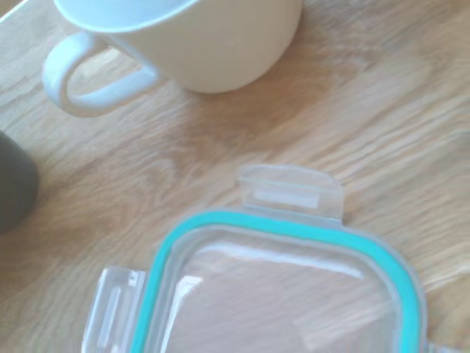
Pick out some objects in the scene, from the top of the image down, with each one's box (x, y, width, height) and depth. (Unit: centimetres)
white mug: [43, 0, 259, 117]; 18.6 cm
dark gray object: [0, 132, 39, 101]; 25.8 cm
clear plastic container lid: [82, 165, 345, 188]; 20.7 cm

